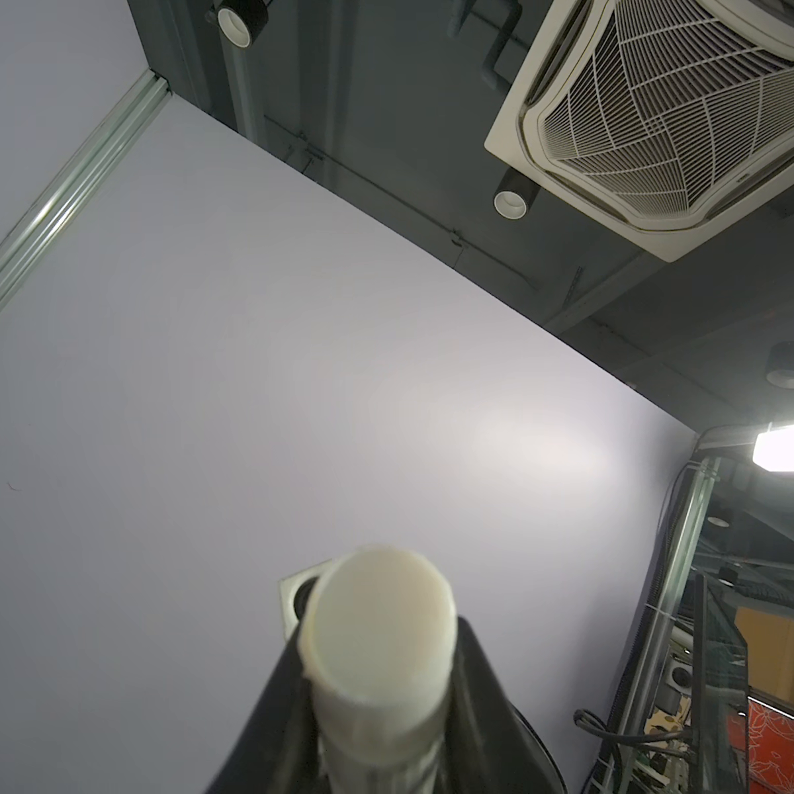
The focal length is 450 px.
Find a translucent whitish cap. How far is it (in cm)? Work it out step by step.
Location: (380, 618)
Edge pixels: (299, 644), (451, 665)
Apparent span = sqrt((451 - 299)**2 + (665 - 644)**2) = 153 px
Physical span ~ 2.4 cm
Depth = focal length * physical span / apparent span = 450 * 2.4 / 153 = 7.1 cm
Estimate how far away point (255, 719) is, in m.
0.067
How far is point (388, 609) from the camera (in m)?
0.074
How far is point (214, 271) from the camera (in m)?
0.655
